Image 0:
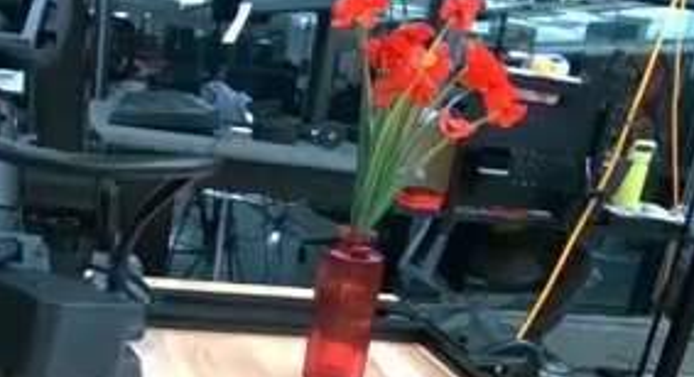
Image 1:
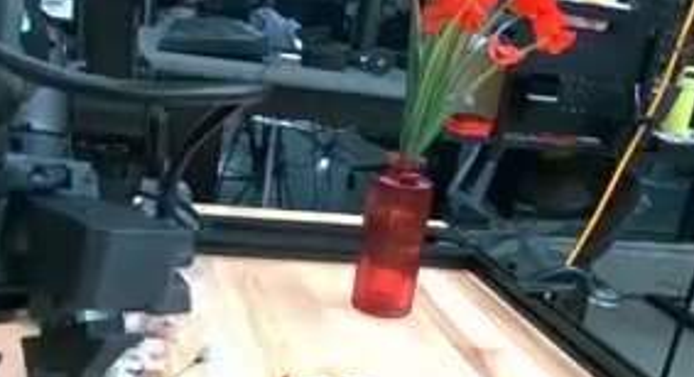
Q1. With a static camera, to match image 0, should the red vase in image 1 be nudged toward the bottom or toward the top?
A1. Toward the bottom.

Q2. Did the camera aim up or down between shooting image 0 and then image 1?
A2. Down.

